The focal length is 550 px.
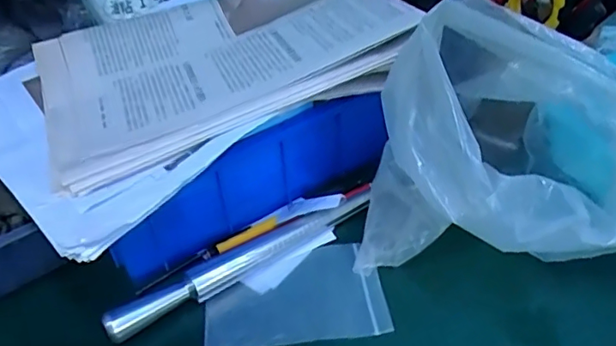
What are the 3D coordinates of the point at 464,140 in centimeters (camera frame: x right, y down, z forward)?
(8.2, -1.7, 29.0)

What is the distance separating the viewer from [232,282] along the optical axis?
405 millimetres

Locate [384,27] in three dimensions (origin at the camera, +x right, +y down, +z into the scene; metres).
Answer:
(0.055, -0.104, 0.397)

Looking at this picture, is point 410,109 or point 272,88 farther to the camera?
point 272,88

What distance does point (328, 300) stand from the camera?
0.39 m

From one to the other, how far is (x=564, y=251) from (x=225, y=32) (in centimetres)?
32.0

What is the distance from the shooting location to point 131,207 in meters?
0.33

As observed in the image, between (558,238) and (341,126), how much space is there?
0.18 meters

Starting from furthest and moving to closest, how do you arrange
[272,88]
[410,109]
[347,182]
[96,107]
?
[347,182], [96,107], [272,88], [410,109]

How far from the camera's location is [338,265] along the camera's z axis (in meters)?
0.41

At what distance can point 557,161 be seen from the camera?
399mm

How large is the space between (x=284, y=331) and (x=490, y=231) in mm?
154

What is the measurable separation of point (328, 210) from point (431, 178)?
12.1 centimetres

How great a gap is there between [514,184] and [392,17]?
0.16 meters

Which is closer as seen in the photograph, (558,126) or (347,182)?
(558,126)

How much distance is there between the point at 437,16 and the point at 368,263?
182 mm

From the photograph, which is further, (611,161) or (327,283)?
(327,283)

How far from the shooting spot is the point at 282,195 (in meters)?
0.46

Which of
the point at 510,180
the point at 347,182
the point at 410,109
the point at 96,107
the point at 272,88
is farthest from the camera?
the point at 347,182

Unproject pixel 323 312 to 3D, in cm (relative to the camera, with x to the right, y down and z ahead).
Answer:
(1.1, 9.5, 38.2)

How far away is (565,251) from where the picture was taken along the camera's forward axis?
33.6 centimetres

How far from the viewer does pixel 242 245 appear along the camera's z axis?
1.381 ft

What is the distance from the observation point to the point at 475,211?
0.968 feet
